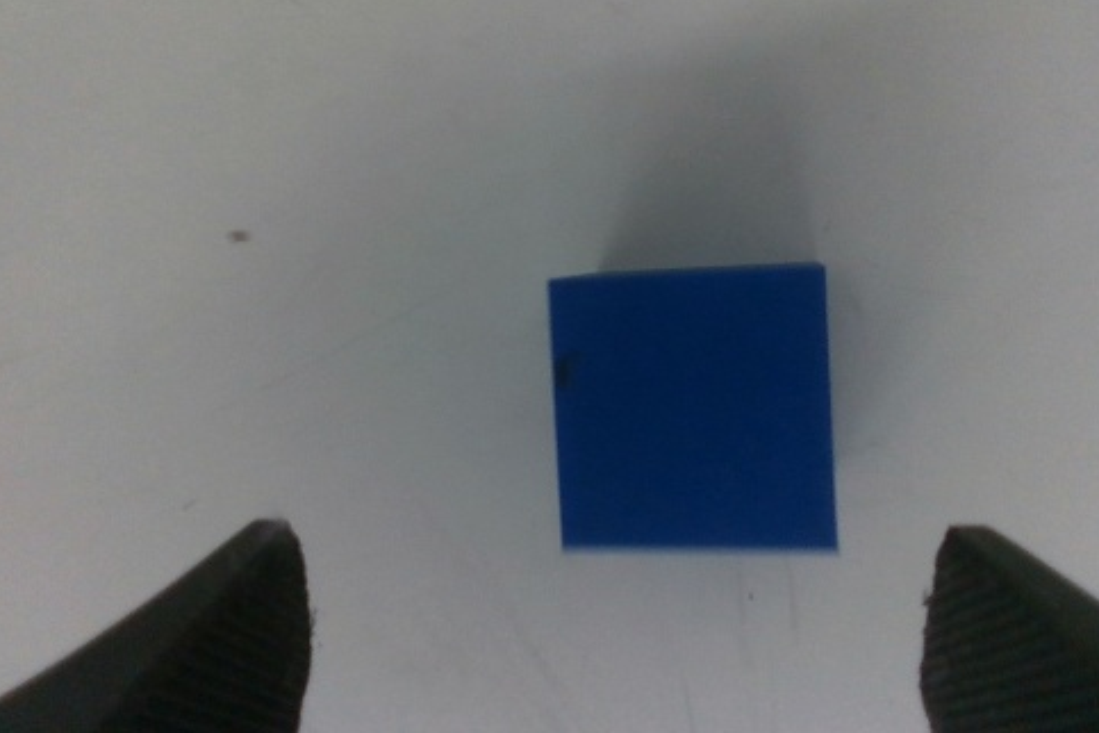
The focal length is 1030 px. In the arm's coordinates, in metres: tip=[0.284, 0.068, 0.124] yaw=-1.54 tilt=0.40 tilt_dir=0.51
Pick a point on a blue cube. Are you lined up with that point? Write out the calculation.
Blue cube: pixel (692, 406)
Where the gripper would land: (663, 509)
Gap right in the picture ≈ 0.006 m
Gap up in the picture ≈ 0.019 m
Picture right, in the arm's axes = (cos(yaw), sin(yaw)) = (cos(-1.54), sin(-1.54)) = (0.031, -1.000)
Picture up, in the arm's axes = (-sin(yaw), cos(yaw)) = (1.000, 0.031)
Move = gap right · picture right + gap up · picture up = 0.006 · (0.031, -1.000) + 0.019 · (1.000, 0.031) = (0.019, -0.005) m
New position = tip + move = (0.284, 0.068) + (0.019, -0.005) = (0.303, 0.063) m
Distance to move = √(0.019² + (-0.005)²) = 0.01965 m
Lined up (within 0.02 m)? 0.01965 < 0.02, so yes
